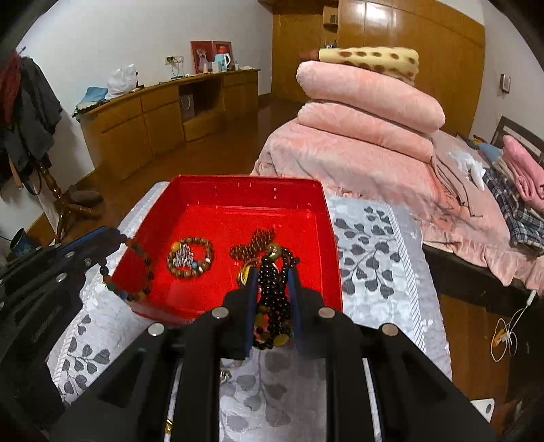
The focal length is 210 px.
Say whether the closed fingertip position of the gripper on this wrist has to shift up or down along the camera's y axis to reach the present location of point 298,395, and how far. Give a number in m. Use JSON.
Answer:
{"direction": "down", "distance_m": 0.142}

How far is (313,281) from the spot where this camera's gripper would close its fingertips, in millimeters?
154

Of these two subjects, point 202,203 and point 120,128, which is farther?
point 120,128

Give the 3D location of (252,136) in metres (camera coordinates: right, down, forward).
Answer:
(-0.201, -0.845, 1.911)

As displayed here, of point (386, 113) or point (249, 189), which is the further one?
point (386, 113)

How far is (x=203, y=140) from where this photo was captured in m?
1.829

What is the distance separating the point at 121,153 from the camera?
1161 mm

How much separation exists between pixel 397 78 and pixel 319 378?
1009 millimetres

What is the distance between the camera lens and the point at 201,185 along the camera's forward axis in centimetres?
34.2

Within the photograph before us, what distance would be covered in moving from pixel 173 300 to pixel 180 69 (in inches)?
95.77

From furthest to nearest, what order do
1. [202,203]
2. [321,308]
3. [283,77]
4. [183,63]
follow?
[283,77] → [183,63] → [202,203] → [321,308]

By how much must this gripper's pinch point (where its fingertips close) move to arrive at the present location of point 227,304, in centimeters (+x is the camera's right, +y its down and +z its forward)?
(-2.1, -0.1, -4.4)

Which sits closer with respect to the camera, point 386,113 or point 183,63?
point 386,113

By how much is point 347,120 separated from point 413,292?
727 mm

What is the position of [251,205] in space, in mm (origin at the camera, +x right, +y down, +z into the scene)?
(-37, -31, 366)

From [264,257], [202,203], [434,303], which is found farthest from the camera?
[202,203]

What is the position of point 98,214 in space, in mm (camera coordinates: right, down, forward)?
(-1220, -60, 1086)

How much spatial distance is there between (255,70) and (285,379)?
2874 mm

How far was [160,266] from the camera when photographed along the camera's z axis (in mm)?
272

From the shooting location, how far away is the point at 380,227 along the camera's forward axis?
0.343 m

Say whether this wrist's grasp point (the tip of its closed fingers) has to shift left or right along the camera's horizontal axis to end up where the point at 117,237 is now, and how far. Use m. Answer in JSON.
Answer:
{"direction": "left", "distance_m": 0.115}

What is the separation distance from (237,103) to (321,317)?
8.348ft

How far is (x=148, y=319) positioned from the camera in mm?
211

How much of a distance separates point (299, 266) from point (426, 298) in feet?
0.672

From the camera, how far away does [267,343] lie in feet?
0.345

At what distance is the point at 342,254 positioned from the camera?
0.985 feet

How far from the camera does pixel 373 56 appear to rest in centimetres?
56.9
